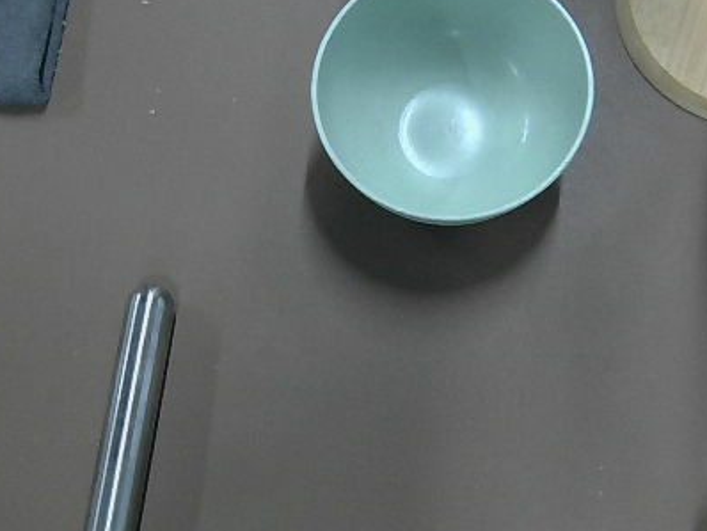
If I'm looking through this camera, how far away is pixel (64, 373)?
43.5 centimeters.
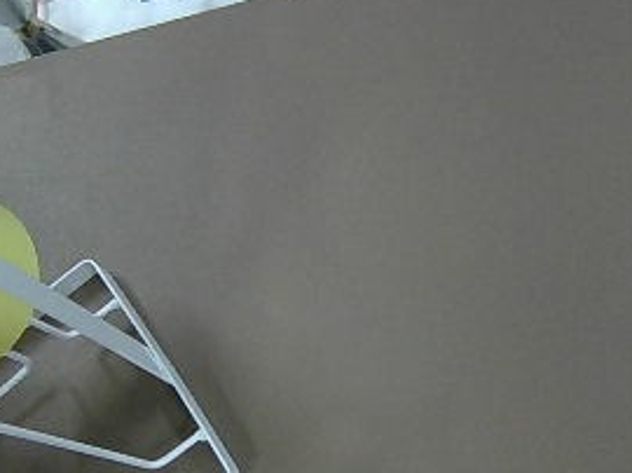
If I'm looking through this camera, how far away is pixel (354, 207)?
50.0 centimeters.
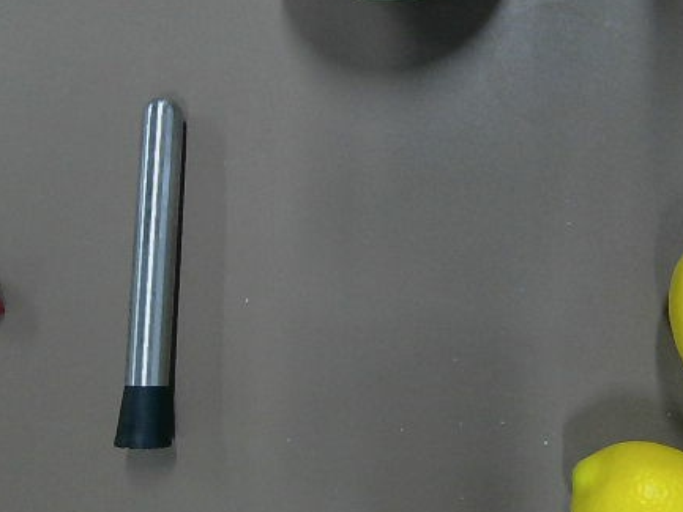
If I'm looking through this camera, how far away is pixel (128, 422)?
40.8 centimeters.
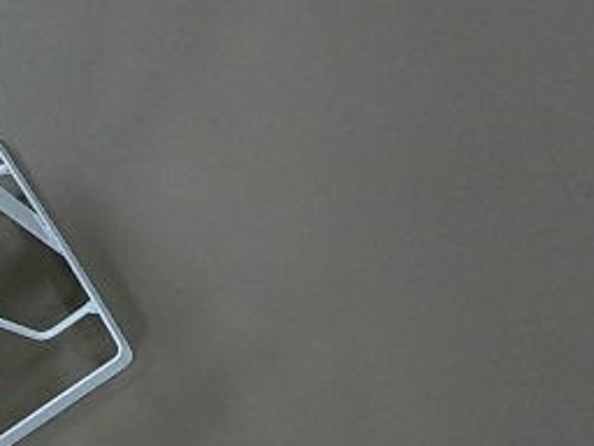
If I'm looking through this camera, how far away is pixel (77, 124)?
48.6 centimeters.
